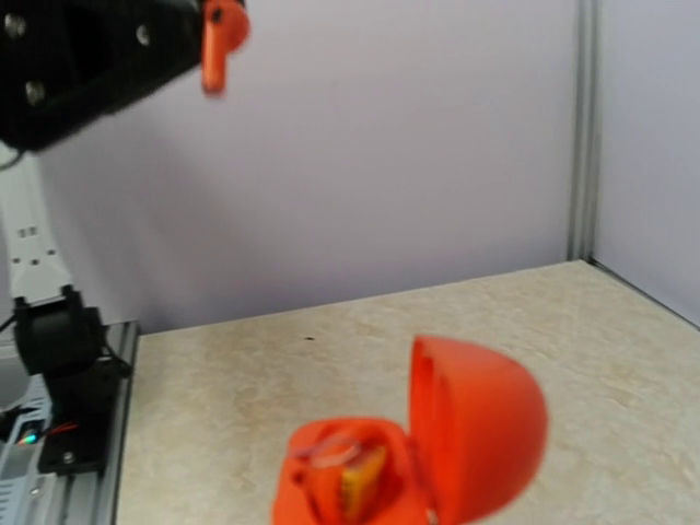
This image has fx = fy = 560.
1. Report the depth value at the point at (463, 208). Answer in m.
Roughly 0.858 m from the viewpoint.
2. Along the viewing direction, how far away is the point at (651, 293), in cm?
Looks like 78.7 cm.
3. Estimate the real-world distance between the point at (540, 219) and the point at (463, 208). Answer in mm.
It's about 153 mm.
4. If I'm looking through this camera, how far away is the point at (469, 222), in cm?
Its depth is about 87.0 cm.
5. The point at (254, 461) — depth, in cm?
Depth: 50.4 cm.
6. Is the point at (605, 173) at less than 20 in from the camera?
no
